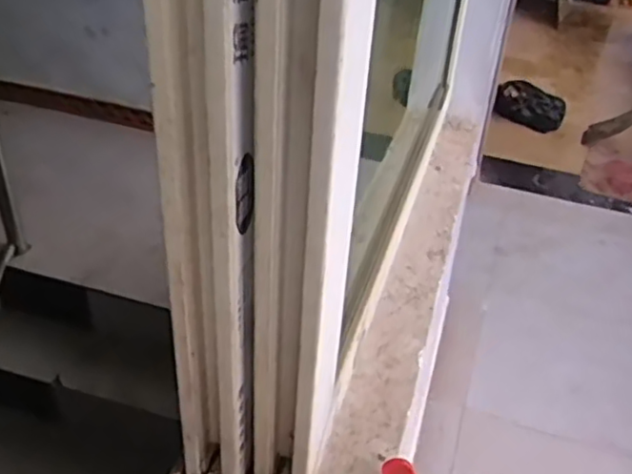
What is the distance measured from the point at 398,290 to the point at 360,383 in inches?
5.61

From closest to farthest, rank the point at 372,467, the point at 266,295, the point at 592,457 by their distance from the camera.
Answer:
the point at 266,295, the point at 372,467, the point at 592,457

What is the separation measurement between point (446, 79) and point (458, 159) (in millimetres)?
113

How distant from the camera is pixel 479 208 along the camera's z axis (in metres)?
2.516

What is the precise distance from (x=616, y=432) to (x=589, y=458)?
0.346ft

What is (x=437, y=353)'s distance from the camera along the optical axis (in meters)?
1.958

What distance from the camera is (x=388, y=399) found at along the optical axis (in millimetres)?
562

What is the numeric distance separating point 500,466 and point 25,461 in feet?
4.874

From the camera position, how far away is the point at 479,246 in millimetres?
2389

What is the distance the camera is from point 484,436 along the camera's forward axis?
180.4 cm

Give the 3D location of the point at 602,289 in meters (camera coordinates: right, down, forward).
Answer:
(1.032, 0.190, 2.282)

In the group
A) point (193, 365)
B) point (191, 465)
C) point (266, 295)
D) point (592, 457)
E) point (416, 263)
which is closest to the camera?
point (266, 295)

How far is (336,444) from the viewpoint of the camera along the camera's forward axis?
1.688 feet

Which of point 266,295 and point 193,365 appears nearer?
point 266,295

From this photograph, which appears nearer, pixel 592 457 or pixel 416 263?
pixel 416 263

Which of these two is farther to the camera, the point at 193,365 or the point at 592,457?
the point at 592,457

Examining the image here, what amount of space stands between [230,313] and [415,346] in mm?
308

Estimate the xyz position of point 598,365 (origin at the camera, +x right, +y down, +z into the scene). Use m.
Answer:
(0.880, 0.401, 1.963)

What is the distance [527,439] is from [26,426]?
1586mm

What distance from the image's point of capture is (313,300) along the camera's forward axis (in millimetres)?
333

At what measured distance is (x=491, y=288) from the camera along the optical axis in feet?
7.309

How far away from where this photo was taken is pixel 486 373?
1.926 metres

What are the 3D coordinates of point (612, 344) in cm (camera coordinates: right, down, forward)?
(97.0, 35.3, 206.2)
